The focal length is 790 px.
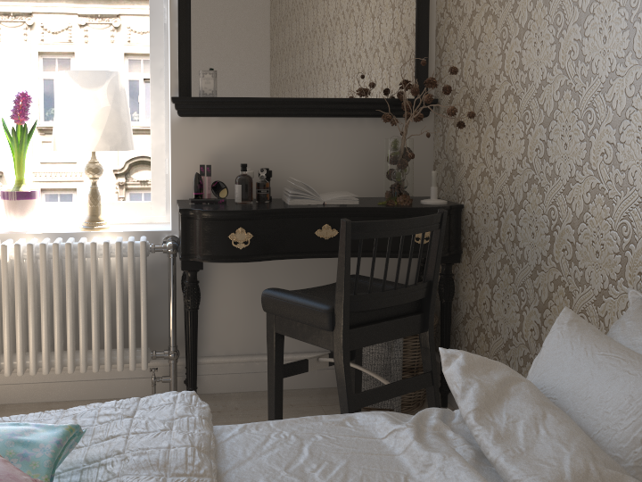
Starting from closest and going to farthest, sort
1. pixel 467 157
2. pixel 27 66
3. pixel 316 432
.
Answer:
pixel 316 432 → pixel 467 157 → pixel 27 66

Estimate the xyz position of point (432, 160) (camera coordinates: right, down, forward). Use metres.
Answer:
(0.48, -0.35, 3.42)

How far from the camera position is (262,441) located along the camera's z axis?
1.66 metres

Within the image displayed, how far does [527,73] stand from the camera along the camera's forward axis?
2542 millimetres

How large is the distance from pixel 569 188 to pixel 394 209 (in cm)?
79

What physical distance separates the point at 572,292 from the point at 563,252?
0.40ft

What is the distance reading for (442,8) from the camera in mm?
3247

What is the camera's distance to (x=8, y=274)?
298cm

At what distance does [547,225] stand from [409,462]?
3.76ft

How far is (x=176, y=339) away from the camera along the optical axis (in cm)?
320

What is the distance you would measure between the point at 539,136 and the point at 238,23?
1.34 m

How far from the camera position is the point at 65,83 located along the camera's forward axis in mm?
3048

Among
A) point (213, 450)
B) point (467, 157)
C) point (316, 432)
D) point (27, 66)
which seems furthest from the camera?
point (27, 66)

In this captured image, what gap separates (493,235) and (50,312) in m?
1.74

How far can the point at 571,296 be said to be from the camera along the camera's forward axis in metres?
2.34

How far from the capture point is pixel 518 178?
2.64 meters

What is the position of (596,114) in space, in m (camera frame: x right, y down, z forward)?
(0.75, -0.34, 2.16)

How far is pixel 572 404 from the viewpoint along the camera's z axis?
164 centimetres

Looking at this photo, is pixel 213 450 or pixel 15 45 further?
pixel 15 45

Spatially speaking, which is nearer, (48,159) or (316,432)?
(316,432)

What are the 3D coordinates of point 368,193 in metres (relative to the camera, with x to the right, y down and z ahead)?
(0.20, -0.21, 3.38)

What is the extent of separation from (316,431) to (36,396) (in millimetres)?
1898

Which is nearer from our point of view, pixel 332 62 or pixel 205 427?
pixel 205 427
